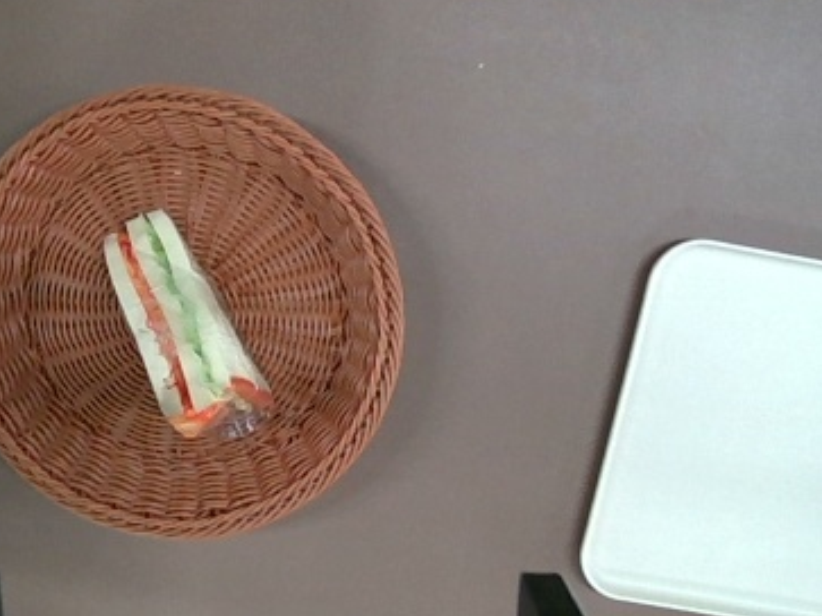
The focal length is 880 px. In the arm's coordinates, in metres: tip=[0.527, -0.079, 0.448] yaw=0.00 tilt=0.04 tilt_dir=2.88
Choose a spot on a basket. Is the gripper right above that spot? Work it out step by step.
Basket: pixel (272, 214)
Going straight down, the gripper lands at: (334, 282)
Offset right in the image ≈ -0.040 m
Offset up in the image ≈ 0.046 m
Image right, in the arm's axes = (cos(yaw), sin(yaw)) = (cos(0.00), sin(0.00)) = (1.000, 0.000)
Image up, in the arm's axes = (-sin(yaw), cos(yaw)) = (0.000, 1.000)
Move = offset right × image right + offset up × image up = -0.040 × (1.000, 0.000) + 0.046 × (0.000, 1.000) = (-0.040, 0.046) m
New position = tip + move = (0.527, -0.079) + (-0.040, 0.046) = (0.487, -0.033) m
Length of the move = √((-0.040)² + 0.046²) = 0.061 m
Lined up (within 0.02 m)? 0.061 ≥ 0.02, so no
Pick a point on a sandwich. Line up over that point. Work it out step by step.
Sandwich: pixel (213, 392)
Going straight down, the gripper lands at: (334, 282)
Offset right in the image ≈ -0.066 m
Offset up in the image ≈ -0.049 m
Image right, in the arm's axes = (cos(yaw), sin(yaw)) = (cos(0.00), sin(0.00)) = (1.000, 0.000)
Image up, in the arm's axes = (-sin(yaw), cos(yaw)) = (0.000, 1.000)
Move = offset right × image right + offset up × image up = -0.066 × (1.000, 0.000) + (-0.049) × (0.000, 1.000) = (-0.066, -0.049) m
New position = tip + move = (0.527, -0.079) + (-0.066, -0.049) = (0.461, -0.128) m
Length of the move = √((-0.066)² + (-0.049)²) = 0.082 m
Lined up before moving (within 0.02 m)? 0.082 ≥ 0.02, so no
